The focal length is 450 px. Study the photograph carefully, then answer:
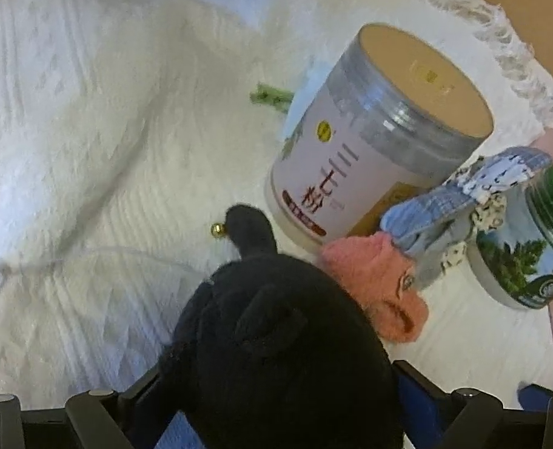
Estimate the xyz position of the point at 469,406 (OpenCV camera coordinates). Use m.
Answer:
(0.041, 0.038, 0.086)

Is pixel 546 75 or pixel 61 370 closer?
pixel 61 370

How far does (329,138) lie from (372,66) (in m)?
0.04

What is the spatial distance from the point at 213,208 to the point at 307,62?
5.85 inches

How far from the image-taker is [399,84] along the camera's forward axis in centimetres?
16.8

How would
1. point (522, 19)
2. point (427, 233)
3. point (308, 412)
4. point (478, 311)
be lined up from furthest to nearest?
point (522, 19), point (478, 311), point (427, 233), point (308, 412)

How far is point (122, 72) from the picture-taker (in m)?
0.20

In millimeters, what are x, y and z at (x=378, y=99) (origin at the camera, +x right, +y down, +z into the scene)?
(40, -50, 174)

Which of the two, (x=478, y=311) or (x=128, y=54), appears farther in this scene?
(x=478, y=311)

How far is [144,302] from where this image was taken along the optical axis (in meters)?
0.18

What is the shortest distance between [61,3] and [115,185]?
0.10 m

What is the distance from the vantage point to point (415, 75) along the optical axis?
179 millimetres

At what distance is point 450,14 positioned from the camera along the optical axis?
33.8cm

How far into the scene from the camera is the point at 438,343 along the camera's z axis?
0.769 ft

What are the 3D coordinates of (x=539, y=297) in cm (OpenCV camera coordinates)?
(17.2, 4.4, 25.8)

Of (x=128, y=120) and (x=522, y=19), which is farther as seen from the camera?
(x=522, y=19)

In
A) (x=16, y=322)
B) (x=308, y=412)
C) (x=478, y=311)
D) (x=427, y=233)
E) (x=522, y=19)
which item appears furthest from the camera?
(x=522, y=19)

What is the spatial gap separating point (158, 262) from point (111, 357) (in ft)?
0.16

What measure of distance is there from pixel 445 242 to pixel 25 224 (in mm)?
186

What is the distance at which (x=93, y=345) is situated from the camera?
158 mm

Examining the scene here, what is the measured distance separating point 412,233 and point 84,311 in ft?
0.45

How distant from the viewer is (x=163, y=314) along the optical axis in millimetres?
179

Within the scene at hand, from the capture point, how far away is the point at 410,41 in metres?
0.20
